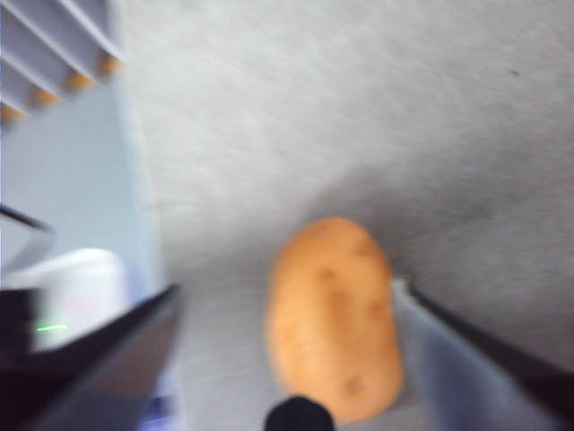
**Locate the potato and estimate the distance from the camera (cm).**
(x=334, y=318), 16 centimeters

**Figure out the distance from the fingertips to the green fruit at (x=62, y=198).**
not in the image

